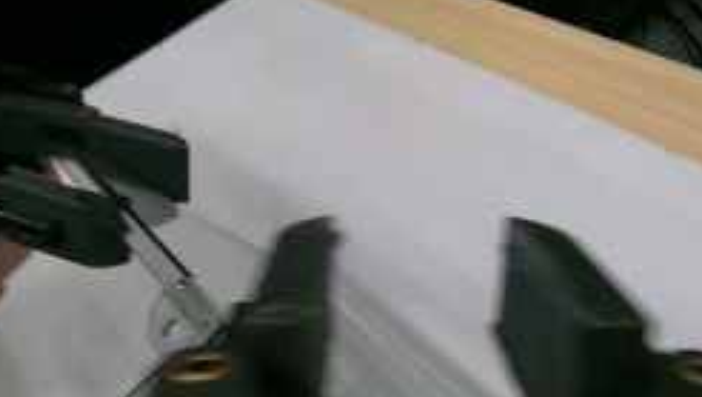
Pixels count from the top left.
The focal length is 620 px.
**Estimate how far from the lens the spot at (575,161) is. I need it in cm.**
Approximately 35.9 centimeters

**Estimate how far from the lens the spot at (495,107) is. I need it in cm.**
Approximately 40.5 centimeters

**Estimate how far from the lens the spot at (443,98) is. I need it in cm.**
Approximately 42.2 centimeters

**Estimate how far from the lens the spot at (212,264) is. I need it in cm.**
Approximately 36.8 centimeters

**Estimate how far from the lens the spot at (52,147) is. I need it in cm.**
Approximately 23.2 centimeters

